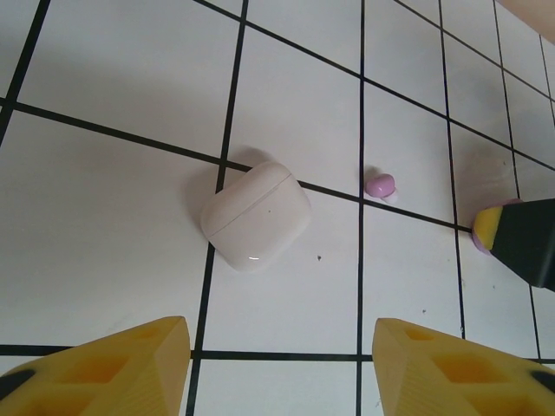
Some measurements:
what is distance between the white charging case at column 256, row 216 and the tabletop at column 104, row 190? 0.073 m
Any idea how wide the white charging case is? 0.058 m
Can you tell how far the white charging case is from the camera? 0.172 m
